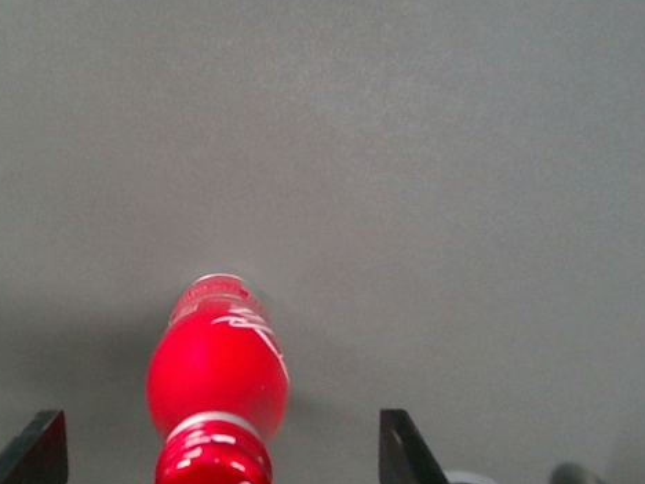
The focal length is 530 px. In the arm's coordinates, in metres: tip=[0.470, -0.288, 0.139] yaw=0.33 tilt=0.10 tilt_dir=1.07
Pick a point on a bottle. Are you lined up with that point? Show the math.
Bottle: pixel (217, 436)
Spot straight below the gripper: (216, 419)
Gap right in the picture ≈ 0.001 m
Gap up in the picture ≈ 0.011 m, after correcting for the viewing angle (in raw pixels, the point is below the landing spot)
Picture right, in the arm's axes = (cos(yaw), sin(yaw)) = (cos(0.33), sin(0.33)) = (0.946, 0.324)
Picture up, in the arm's axes = (-sin(yaw), cos(yaw)) = (-0.324, 0.946)
Move = gap right × picture right + gap up × picture up = 0.001 × (0.946, 0.324) + 0.011 × (-0.324, 0.946) = (-0.003, 0.011) m
New position = tip + move = (0.470, -0.288) + (-0.003, 0.011) = (0.467, -0.277) m
Length of the move = √((-0.003)² + 0.011²) = 0.011 m
Lined up (within 0.02 m)? 0.011 < 0.02, so yes
